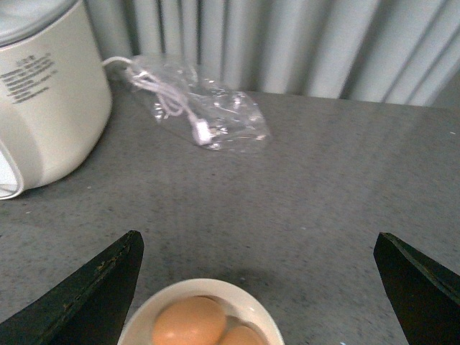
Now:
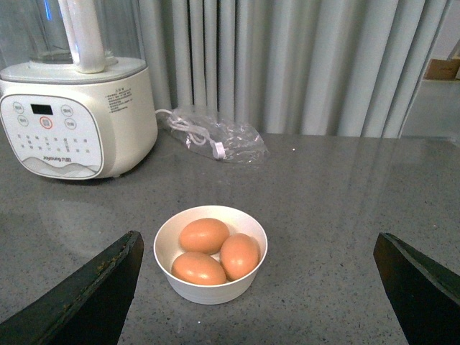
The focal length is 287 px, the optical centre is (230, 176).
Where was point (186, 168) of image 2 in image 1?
[156, 161]
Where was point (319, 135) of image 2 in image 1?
[332, 98]
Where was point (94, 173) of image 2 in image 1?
[11, 193]
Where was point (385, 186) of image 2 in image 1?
[419, 194]
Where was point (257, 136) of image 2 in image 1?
[255, 112]
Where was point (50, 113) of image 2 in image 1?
out of view
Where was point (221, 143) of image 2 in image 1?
[205, 122]
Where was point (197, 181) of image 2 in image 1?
[172, 188]
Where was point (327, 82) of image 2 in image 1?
[356, 27]
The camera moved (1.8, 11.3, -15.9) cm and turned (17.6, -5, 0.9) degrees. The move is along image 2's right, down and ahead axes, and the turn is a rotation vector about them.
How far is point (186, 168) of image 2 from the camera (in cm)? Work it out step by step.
In image 1: (156, 161)
Lens distortion: small
With the camera's turn undone = (156, 161) rotated by (-17.6, 5, -0.9) degrees = (181, 251)
Disparity in y = 251 - 168 = 83 px
Pixels from centre = 251 - 176 = 75 px
Depth = (focal length · move down - pixels from centre · move ahead) / disparity = (287 · 11.3 - 75 · (-15.9)) / 83 = (3243.1 - (-1192.5)) / 83 = 4435.6 / 83 = 53.4 cm
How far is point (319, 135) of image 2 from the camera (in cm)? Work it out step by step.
In image 1: (332, 98)
Lens distortion: small
With the camera's turn undone = (332, 98) rotated by (-17.6, 5, -0.9) degrees = (356, 185)
Disparity in y = 185 - 135 = 50 px
Pixels from centre = 185 - 176 = 9 px
Depth = (focal length · move down - pixels from centre · move ahead) / disparity = (287 · 11.3 - 9 · (-15.9)) / 50 = (3243.1 - (-143.1)) / 50 = 3386.2 / 50 = 67.7 cm
